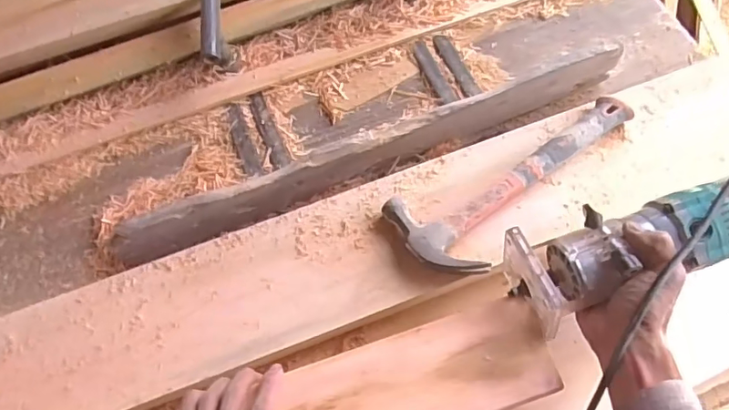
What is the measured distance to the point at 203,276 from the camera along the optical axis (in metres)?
0.596

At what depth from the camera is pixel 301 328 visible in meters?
0.558

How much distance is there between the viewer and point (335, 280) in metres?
0.579

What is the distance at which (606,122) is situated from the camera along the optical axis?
2.037 ft

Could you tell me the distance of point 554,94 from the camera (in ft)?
2.314

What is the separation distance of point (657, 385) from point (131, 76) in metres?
0.740

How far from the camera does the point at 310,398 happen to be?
469 mm

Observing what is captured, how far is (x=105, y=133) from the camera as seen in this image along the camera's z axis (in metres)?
0.721

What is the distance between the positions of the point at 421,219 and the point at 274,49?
357 millimetres

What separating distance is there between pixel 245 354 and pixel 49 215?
1.158 feet

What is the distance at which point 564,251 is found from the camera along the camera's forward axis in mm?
482

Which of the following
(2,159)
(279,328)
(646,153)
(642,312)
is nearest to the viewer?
(642,312)

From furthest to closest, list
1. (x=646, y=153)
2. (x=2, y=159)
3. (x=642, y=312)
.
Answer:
(x=2, y=159) > (x=646, y=153) > (x=642, y=312)

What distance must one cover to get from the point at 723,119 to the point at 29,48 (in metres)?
0.904

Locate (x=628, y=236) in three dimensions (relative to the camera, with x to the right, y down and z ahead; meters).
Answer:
(0.240, 0.029, 0.468)

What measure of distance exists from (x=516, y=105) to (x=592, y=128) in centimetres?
10.6

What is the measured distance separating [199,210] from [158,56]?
0.898ft

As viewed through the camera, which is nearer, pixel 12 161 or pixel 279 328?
pixel 279 328

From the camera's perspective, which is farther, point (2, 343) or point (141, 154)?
point (141, 154)

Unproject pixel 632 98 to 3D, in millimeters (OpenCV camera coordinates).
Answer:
(346, -137, 662)

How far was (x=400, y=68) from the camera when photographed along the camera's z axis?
2.481ft

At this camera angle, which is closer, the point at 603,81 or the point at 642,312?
the point at 642,312

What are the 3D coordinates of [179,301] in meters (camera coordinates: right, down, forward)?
(-0.211, 0.110, 0.586)
